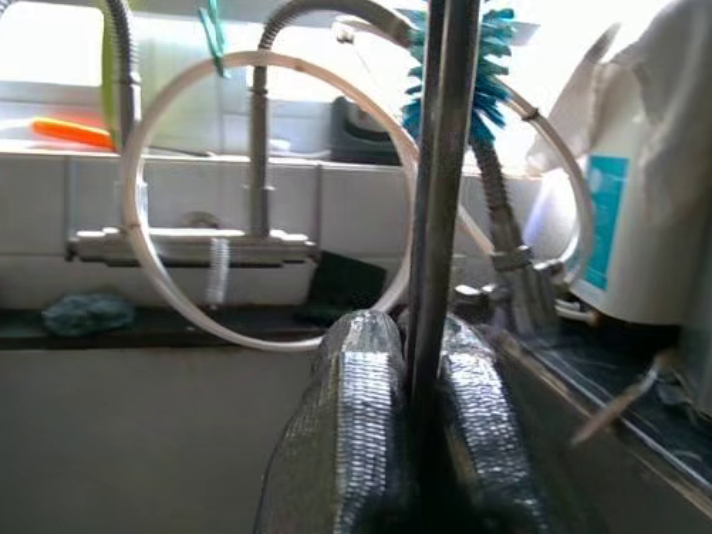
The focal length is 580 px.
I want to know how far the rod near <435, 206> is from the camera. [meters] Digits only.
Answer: 0.062
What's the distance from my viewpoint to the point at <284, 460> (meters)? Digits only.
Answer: 0.063
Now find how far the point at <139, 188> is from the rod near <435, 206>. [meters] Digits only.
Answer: 0.398
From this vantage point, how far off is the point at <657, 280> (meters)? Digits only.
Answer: 0.398
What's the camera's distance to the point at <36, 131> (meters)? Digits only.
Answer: 0.481
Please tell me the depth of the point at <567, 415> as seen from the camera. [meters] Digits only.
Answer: 0.373
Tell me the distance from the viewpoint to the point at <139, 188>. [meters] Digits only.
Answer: 0.420
